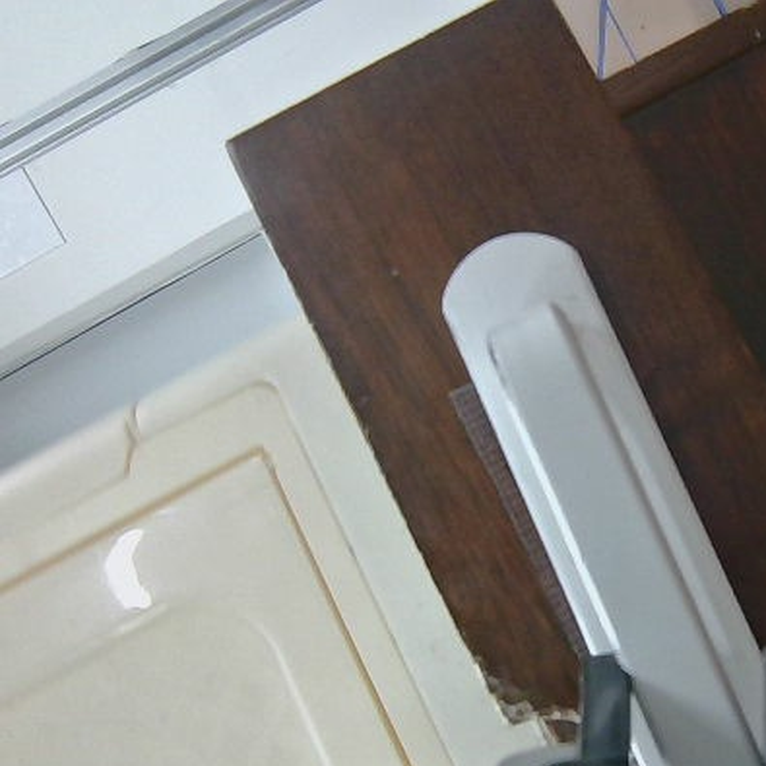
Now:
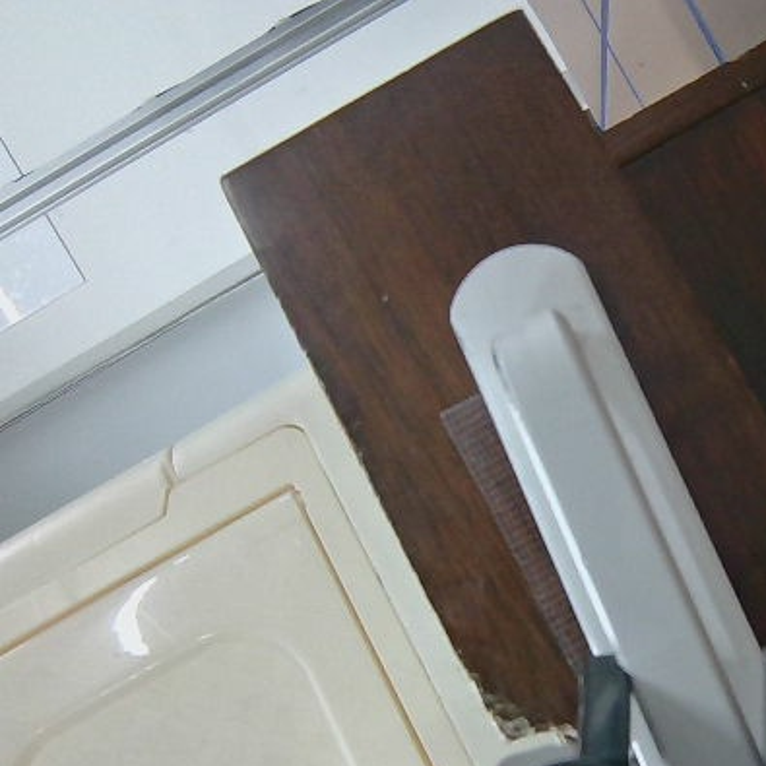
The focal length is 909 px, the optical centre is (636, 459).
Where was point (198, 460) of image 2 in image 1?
[163, 418]
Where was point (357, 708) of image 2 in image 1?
[327, 685]
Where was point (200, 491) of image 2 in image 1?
[164, 451]
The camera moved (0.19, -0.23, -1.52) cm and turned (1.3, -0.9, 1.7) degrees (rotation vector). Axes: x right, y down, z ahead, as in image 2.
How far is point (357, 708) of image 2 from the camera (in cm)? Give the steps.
Same point in image 1: (327, 685)
Lens distortion: small
Without the rotation = (327, 685) rotated by (-1.3, 0.9, -1.7) degrees = (348, 715)
Shift in x = 348 - 357 = -9 px, too small to triangulate
Depth ~ 27.9 cm
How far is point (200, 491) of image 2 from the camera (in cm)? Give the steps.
Same point in image 1: (164, 451)
Lens distortion: small
Without the rotation = (164, 451) rotated by (-1.3, 0.9, -1.7) degrees = (182, 485)
Shift in x = 182 - 200 = -18 px
Pixels from centre = 182 - 636 = -454 px
Depth = (focal length * move right - pixels from centre * move ahead) / shift = (909 * 0.19 - (-454) * (-1.52)) / (-18) = (172.71 - 690.08) / (-18) = -517.37 / (-18) = 28.7 cm
